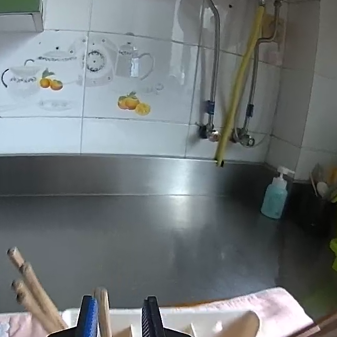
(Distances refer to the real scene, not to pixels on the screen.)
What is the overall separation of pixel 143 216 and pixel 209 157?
347mm

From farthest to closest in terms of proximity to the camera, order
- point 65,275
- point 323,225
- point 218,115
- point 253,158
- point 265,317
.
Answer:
point 253,158 > point 218,115 > point 323,225 > point 65,275 > point 265,317

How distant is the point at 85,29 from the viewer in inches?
32.63

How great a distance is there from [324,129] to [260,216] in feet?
1.24

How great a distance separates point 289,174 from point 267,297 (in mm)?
536

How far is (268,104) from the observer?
1086 mm

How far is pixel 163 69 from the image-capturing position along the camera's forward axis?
942 mm

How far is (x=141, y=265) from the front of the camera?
632mm

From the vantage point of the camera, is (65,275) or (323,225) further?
(323,225)

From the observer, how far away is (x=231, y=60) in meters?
1.00

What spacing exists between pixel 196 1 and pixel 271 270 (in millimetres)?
784

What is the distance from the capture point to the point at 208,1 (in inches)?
36.03

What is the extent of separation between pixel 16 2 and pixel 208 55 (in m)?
0.63

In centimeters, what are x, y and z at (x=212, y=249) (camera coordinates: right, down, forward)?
(10.6, 18.7, 74.2)

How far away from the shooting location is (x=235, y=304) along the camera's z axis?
52.7 centimetres

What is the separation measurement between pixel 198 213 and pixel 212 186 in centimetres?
18.6

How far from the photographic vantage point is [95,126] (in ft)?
3.04

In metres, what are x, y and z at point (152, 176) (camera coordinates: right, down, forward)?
(-0.051, 0.024, 1.013)

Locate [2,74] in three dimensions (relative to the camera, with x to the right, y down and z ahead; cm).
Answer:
(-44.0, -27.7, 78.4)

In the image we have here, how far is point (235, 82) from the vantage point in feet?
3.23

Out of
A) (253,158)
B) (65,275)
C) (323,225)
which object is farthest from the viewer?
(253,158)

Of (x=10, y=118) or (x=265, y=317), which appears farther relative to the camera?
(x=10, y=118)

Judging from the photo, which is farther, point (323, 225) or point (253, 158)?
point (253, 158)
